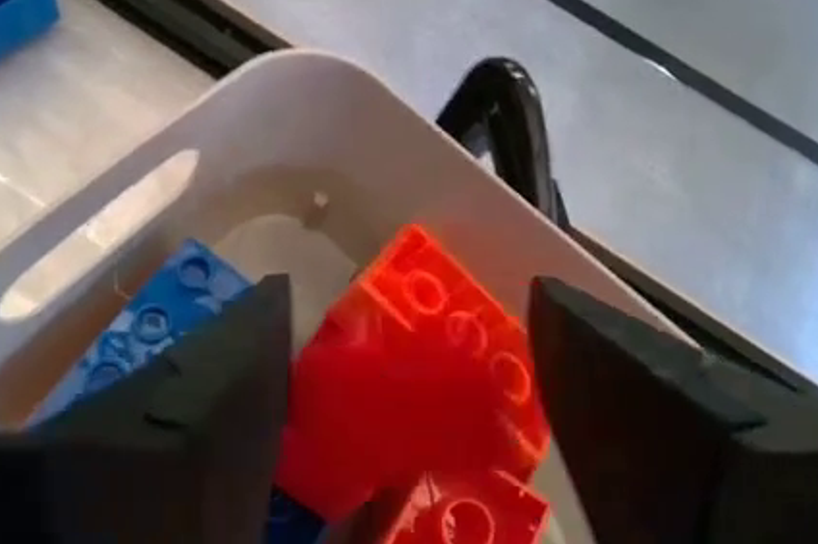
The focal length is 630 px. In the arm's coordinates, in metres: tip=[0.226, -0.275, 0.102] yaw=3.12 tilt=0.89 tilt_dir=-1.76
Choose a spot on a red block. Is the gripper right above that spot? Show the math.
Red block: at (411, 359)
Going straight down, the gripper lands at: (339, 384)
Offset right in the picture ~ 0.018 m
Offset up in the picture ~ 0.006 m
Picture right, in the arm's axes = (cos(yaw), sin(yaw)) = (cos(3.12), sin(3.12)) = (-1.000, 0.022)
Picture up, in the arm's axes = (-sin(yaw), cos(yaw)) = (-0.022, -1.000)
Move = offset right * picture right + offset up * picture up = 0.018 * (-1.000, 0.022) + 0.006 * (-0.022, -1.000) = (-0.018, -0.006) m
Target = tip + move = (0.226, -0.275) + (-0.018, -0.006) = (0.208, -0.281) m
Distance to move = sqrt((-0.018)**2 + (-0.006)**2) = 0.019 m
Lined up (within 0.02 m)? 0.019 < 0.02, so yes
